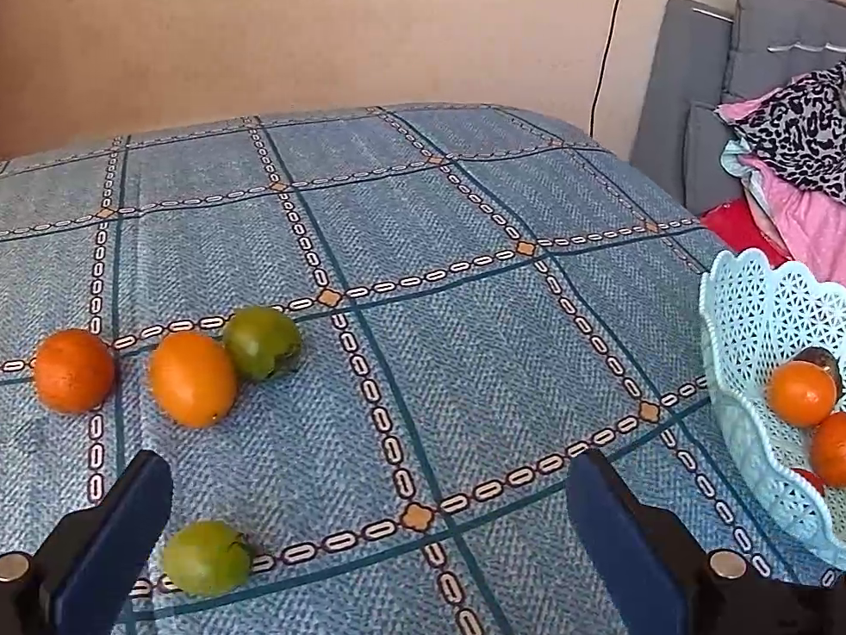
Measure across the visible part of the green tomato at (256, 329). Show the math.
Real span: about 3.3 cm
Edge pixels: (243, 306), (279, 371)
Span in the image = sqrt((279 - 243)^2 + (371 - 306)^2) = 74 px
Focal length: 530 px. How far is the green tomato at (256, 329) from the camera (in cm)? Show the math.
Depth = focal length * real span / span in the image = 530 * 3.3 / 74 = 23.6 cm
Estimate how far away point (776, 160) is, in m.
1.007
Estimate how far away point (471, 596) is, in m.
0.169
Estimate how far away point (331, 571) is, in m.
0.174
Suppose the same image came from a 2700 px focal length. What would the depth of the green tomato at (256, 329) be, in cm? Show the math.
Depth = focal length * real span / span in the image = 2700 * 3.3 / 74 = 120.4 cm
